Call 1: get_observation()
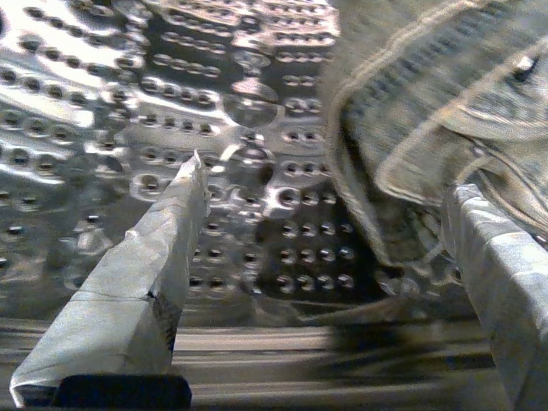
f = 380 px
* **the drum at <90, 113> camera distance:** 0.234 m
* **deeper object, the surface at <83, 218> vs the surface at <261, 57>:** The surface at <261, 57>
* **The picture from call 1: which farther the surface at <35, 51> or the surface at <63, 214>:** The surface at <35, 51>
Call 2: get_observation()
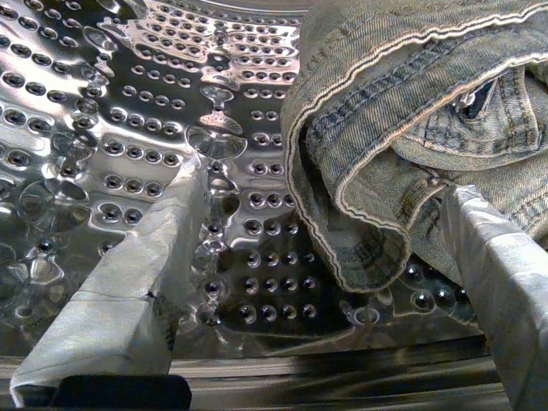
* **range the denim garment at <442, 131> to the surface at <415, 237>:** 0.057 m
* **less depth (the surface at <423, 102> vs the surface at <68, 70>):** The surface at <423, 102>
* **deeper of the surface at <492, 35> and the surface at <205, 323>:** The surface at <205, 323>
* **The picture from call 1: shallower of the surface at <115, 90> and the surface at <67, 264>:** The surface at <67, 264>
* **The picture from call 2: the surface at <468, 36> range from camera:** 0.126 m
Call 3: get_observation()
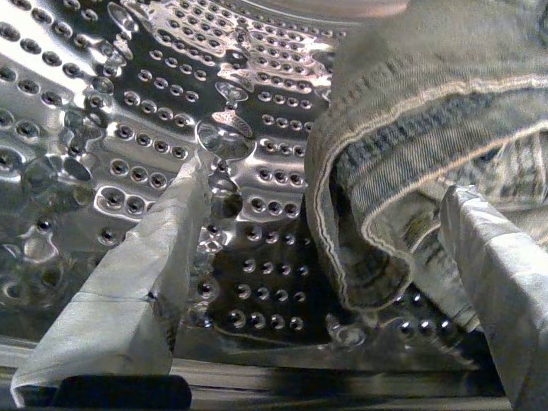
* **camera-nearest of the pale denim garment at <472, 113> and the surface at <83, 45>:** The pale denim garment at <472, 113>
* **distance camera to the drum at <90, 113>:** 0.239 m
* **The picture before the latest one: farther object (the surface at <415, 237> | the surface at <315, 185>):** The surface at <415, 237>
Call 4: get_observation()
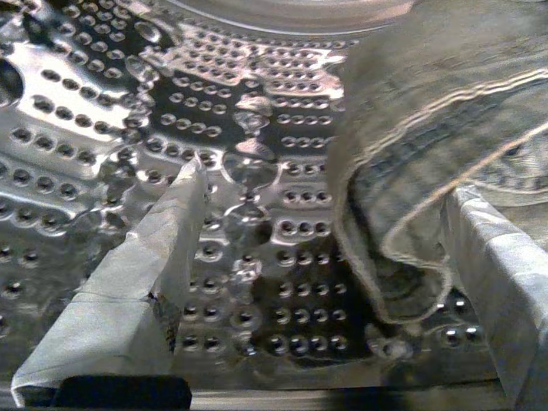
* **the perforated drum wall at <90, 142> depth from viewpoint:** 0.258 m
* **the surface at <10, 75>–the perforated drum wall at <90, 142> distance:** 0.064 m
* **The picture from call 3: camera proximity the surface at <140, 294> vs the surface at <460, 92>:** The surface at <140, 294>
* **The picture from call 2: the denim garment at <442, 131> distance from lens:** 0.184 m
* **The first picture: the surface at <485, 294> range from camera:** 0.091 m
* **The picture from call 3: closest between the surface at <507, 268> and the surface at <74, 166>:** The surface at <507, 268>
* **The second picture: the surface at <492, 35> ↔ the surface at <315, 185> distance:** 0.082 m
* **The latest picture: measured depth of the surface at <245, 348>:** 0.199 m
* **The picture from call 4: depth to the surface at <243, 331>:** 0.205 m
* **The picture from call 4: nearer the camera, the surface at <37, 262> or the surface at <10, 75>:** The surface at <37, 262>
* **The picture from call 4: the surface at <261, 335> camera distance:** 0.205 m
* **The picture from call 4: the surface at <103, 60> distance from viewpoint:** 0.296 m
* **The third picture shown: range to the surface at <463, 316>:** 0.189 m
